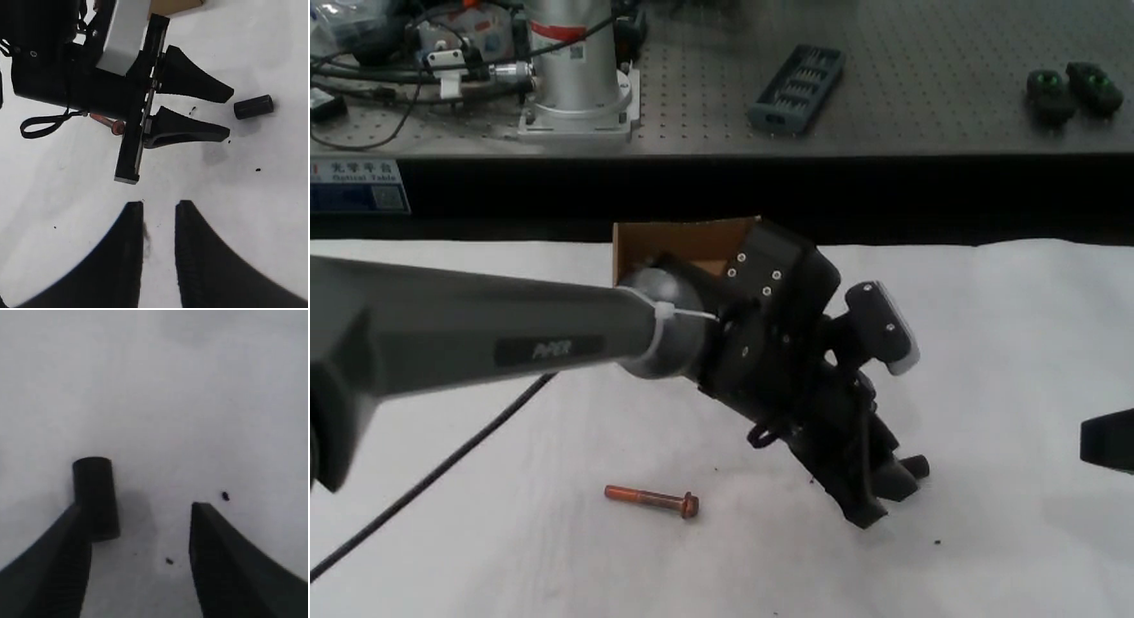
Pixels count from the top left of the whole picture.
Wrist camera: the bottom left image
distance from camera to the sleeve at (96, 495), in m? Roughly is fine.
0.14 meters
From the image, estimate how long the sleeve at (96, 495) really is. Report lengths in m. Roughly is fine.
0.03 meters
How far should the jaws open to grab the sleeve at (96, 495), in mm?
16 millimeters
